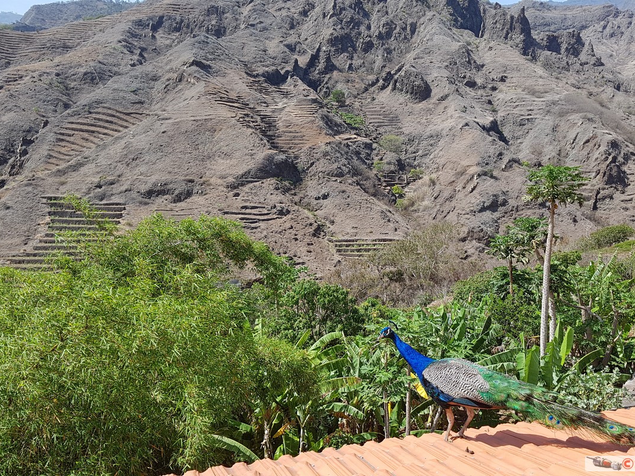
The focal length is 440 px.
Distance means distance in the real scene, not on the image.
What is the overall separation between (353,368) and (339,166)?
38907 millimetres

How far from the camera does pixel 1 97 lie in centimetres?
5467

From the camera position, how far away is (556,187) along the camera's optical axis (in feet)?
20.2

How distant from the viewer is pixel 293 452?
18.2ft

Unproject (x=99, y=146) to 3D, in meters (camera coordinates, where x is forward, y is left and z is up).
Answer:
(46.39, 22.06, 9.30)

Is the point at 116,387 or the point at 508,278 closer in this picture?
the point at 116,387

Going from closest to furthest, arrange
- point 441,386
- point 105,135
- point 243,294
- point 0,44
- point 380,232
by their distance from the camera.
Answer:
point 441,386, point 243,294, point 380,232, point 105,135, point 0,44

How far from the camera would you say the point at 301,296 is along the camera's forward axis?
10.4 meters

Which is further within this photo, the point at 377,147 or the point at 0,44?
the point at 0,44

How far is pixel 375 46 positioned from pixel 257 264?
7333 centimetres

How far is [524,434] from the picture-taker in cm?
368

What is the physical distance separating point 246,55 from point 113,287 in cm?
6635

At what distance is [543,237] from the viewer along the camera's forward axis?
8.70 m

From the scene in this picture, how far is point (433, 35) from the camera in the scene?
72152mm

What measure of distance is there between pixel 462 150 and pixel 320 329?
4186cm

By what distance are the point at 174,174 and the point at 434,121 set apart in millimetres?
32678

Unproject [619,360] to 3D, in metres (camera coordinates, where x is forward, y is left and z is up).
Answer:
(7.91, -5.67, -2.29)

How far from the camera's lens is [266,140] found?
4593 centimetres

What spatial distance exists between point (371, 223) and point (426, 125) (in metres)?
24.0

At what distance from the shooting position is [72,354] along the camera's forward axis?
12.1ft

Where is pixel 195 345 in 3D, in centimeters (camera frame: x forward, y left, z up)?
(436, 117, -104)

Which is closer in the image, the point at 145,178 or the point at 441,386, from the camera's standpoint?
the point at 441,386

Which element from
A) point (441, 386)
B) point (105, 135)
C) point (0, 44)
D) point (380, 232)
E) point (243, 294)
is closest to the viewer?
point (441, 386)
